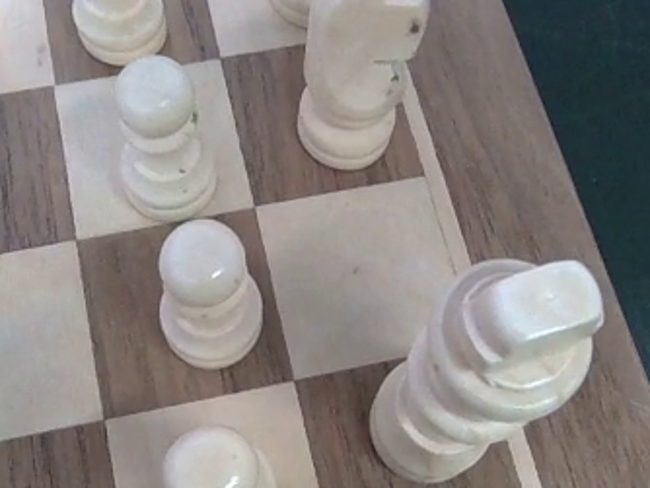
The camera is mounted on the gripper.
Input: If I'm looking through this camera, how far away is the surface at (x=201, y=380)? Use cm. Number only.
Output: 11.6
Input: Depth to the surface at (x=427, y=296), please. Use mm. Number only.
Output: 125
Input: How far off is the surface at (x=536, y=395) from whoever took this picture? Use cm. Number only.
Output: 7.3
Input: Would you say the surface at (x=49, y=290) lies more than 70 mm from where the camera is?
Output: yes
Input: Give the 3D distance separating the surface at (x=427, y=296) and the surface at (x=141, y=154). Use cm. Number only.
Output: 5.0
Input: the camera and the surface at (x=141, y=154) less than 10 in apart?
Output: yes
